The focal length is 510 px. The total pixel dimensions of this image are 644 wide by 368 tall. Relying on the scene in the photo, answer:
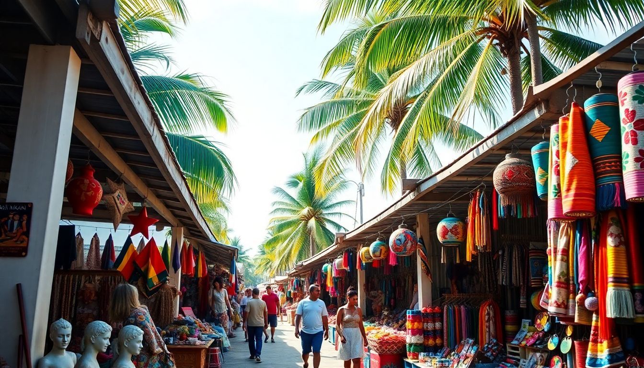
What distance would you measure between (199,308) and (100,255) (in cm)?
739

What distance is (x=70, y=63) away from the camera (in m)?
3.74

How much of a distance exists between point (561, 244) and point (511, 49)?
6540 mm

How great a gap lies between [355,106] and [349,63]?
5.17 ft

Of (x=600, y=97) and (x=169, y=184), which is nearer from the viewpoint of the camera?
(x=600, y=97)

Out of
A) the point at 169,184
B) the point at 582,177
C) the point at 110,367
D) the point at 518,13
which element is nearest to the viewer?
the point at 582,177

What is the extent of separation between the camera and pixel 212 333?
34.1ft

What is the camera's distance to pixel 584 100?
439 centimetres

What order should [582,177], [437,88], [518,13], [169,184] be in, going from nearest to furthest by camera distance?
[582,177] → [169,184] → [518,13] → [437,88]

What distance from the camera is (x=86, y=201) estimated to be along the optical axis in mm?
5527

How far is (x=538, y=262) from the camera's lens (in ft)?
22.9

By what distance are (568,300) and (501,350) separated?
13.0ft

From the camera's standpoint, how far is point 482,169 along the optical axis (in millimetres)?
6652

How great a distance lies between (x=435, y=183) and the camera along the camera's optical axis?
23.4 feet

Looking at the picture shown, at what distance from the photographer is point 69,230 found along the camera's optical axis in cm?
817

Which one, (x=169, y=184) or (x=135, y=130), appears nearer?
(x=135, y=130)

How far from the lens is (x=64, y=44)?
148 inches

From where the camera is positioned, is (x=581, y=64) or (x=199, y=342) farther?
(x=199, y=342)

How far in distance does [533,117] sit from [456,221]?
300cm

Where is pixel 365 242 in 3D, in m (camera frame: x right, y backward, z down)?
(1.17, -13.94, 1.58)

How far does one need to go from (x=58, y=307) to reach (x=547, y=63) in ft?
37.5

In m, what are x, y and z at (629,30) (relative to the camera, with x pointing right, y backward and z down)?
(2.01, -3.36, -1.00)

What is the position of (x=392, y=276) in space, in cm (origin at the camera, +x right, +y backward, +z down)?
(203, -1480, 266)
